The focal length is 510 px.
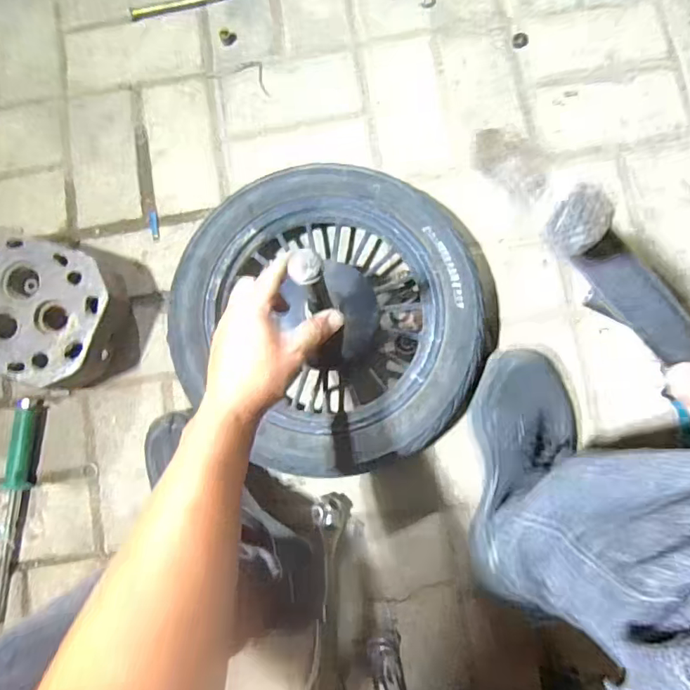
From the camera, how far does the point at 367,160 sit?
649 millimetres

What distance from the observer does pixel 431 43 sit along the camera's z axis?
670 mm

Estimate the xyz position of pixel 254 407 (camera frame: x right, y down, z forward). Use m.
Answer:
(-0.065, 0.045, 0.364)

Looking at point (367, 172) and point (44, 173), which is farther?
point (44, 173)

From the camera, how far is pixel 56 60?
67.8cm

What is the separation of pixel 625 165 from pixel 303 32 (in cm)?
45.1

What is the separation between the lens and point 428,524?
0.595m

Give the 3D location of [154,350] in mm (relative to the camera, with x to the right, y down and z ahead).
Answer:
(-239, 7, 630)

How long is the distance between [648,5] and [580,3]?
0.294 ft

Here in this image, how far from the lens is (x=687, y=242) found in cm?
63.6

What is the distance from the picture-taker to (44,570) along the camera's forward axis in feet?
1.977

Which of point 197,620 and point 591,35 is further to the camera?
point 591,35

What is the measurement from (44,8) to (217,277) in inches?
19.22

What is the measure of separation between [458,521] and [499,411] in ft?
0.462

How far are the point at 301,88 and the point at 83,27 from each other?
320 mm

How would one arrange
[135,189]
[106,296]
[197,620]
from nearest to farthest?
[197,620], [106,296], [135,189]

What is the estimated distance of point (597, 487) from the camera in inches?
13.84

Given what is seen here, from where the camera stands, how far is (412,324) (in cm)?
62.2

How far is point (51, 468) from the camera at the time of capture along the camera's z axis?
23.98 inches

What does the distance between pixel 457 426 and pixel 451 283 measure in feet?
0.549

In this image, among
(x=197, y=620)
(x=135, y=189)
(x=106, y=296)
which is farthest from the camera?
(x=135, y=189)

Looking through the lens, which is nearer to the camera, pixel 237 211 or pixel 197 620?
pixel 197 620

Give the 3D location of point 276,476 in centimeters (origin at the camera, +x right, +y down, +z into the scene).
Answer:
(-8.2, 15.6, 60.2)
